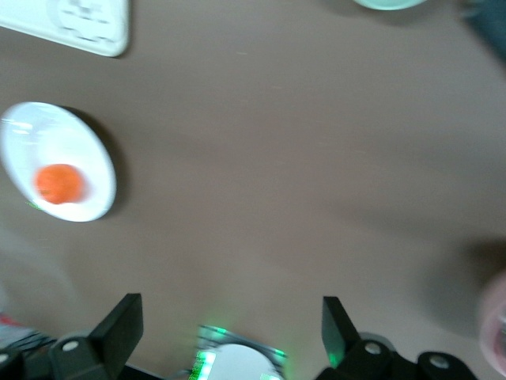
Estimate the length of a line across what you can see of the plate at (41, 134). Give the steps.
True size: about 23.1 cm
Edges: (13, 106), (100, 217)
Size in the image = sqrt((100 - 13)^2 + (217 - 106)^2) = 141 px
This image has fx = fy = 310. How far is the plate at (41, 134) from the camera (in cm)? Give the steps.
Depth = focal length * true size / size in the image = 310 * 23.1 / 141 = 50.8 cm
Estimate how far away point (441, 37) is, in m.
0.362
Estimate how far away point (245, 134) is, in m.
0.470
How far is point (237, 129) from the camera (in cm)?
47.0
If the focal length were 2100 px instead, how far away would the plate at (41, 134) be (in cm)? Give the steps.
Depth = focal length * true size / size in the image = 2100 * 23.1 / 141 = 344.0 cm
